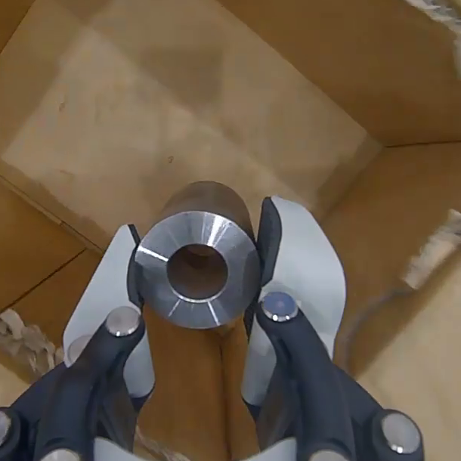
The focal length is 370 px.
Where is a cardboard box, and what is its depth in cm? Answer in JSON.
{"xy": [2, 32], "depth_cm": 27.1}
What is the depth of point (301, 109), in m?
0.29
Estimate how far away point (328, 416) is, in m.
0.07
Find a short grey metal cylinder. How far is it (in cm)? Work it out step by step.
Position in the image: (197, 260)
Endpoints: (139, 269), (255, 243)
Size in pixels = √((255 − 139)² + (269 − 243)²) = 119 px
Physical size ≈ 3.4 cm
Distance = focal length × physical size ÷ size in pixels = 370 × 3.4 ÷ 119 = 10.6 cm
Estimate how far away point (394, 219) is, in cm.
21.7
